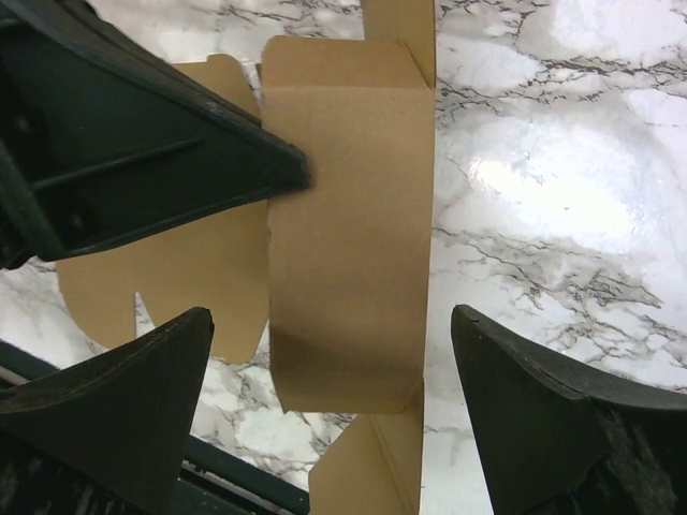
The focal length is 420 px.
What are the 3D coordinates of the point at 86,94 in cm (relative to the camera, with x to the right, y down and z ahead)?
(-7.3, -4.7, 11.8)

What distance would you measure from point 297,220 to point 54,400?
0.088 metres

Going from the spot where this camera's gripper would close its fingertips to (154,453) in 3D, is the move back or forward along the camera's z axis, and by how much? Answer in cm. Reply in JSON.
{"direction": "back", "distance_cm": 4.5}

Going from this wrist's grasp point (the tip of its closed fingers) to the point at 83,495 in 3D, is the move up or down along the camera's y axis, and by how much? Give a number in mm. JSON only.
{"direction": "down", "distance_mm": 24}

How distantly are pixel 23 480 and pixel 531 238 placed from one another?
0.237m

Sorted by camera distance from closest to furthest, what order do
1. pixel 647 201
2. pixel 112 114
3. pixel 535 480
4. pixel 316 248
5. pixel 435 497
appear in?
pixel 535 480, pixel 112 114, pixel 316 248, pixel 647 201, pixel 435 497

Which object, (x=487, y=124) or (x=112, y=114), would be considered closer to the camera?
(x=112, y=114)

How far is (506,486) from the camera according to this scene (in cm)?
10.1

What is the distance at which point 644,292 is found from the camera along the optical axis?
23.2 centimetres

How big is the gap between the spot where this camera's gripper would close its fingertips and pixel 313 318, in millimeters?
5

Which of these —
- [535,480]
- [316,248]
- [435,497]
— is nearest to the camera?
[535,480]

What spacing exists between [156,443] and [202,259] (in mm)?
180

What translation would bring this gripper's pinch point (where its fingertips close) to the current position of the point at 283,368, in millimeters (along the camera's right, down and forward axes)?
(-17, 20, 6)

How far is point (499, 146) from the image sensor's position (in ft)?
0.765

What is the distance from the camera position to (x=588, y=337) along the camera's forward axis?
24.0 centimetres

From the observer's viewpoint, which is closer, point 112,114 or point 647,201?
point 112,114

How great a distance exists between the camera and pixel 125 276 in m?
0.285

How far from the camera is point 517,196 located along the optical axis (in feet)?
0.773

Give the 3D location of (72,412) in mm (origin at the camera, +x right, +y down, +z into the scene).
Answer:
(-49, 27, 74)

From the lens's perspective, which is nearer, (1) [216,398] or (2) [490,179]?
(2) [490,179]

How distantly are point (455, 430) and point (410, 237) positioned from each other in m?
0.172

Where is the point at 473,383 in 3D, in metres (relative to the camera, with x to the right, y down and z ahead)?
(0.038, 0.037, 0.124)

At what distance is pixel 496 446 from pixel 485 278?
150 mm

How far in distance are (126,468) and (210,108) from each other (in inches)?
3.81

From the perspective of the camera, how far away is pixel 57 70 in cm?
11.4

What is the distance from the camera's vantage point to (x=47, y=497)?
0.069 meters

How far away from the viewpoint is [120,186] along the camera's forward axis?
13.1 cm
